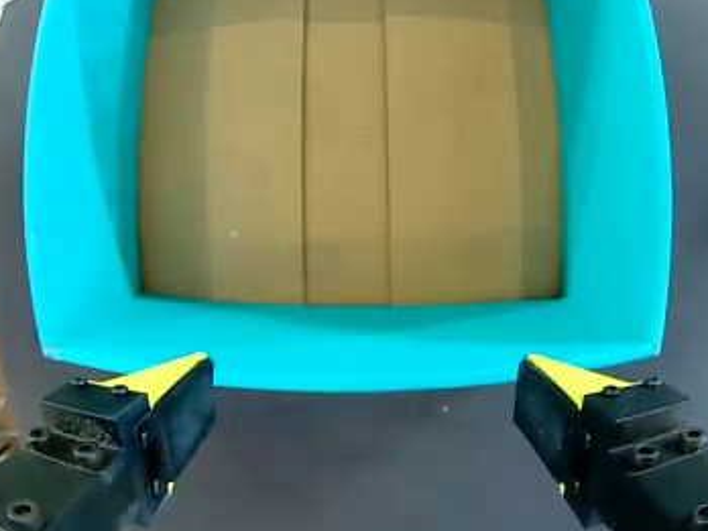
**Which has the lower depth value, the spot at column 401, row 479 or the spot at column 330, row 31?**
The spot at column 330, row 31.

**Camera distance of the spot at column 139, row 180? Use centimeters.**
33 cm.

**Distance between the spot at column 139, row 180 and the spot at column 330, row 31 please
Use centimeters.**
20 cm.

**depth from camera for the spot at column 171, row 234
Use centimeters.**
34 cm.

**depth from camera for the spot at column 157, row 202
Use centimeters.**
33 cm.

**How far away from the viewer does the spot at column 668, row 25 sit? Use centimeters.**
30 cm.

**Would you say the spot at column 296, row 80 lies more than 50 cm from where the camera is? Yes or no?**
No.

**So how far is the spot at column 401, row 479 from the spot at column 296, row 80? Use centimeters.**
37 cm.

